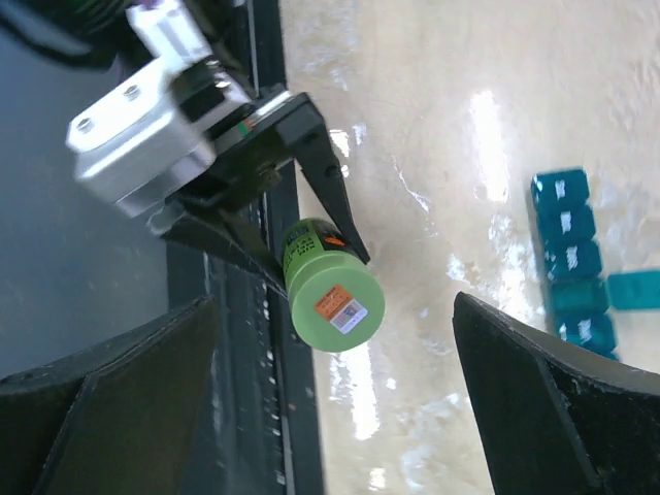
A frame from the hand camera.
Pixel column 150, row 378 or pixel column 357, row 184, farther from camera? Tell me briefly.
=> Pixel column 357, row 184, by depth.
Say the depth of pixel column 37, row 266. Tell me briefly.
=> Roughly 47.7cm from the viewpoint.
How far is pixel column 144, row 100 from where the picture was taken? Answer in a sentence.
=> I'd say 13.3cm.
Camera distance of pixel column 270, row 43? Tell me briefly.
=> Close to 43.5cm.
